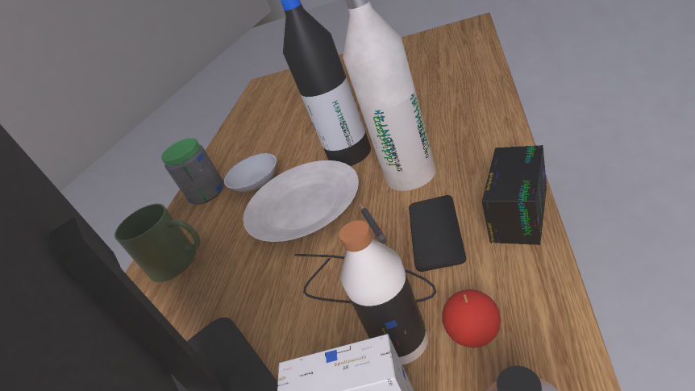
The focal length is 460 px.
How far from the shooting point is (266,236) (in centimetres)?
75.8

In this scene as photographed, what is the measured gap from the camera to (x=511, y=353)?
487 millimetres

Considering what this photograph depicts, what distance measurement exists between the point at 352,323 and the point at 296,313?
0.293 ft

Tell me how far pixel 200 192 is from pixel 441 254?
532 millimetres

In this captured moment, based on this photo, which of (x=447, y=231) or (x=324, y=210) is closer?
(x=447, y=231)

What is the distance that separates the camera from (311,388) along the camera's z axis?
0.332 meters

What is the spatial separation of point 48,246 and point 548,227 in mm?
561

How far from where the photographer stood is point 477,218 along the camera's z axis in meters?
0.658

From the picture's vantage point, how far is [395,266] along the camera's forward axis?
0.455 meters

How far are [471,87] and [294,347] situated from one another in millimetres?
650

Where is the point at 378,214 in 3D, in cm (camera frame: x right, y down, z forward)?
(5.0, 3.1, 73.7)

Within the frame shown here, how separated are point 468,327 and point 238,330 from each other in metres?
0.318

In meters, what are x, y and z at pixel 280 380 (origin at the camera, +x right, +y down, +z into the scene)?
(-0.050, 0.140, 0.345)

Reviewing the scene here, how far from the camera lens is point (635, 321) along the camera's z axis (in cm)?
114.8

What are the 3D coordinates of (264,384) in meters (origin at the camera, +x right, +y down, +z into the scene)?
(-0.099, 0.225, 0.544)

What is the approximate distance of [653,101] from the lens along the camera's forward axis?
70.46 inches

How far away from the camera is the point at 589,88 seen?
199.7 cm

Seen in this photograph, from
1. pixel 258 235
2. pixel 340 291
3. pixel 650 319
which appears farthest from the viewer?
pixel 650 319

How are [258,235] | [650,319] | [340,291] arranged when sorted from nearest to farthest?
[340,291], [258,235], [650,319]

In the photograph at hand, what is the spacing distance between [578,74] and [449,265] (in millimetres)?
1883

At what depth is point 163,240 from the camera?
0.750 m

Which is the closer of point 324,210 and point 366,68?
point 366,68
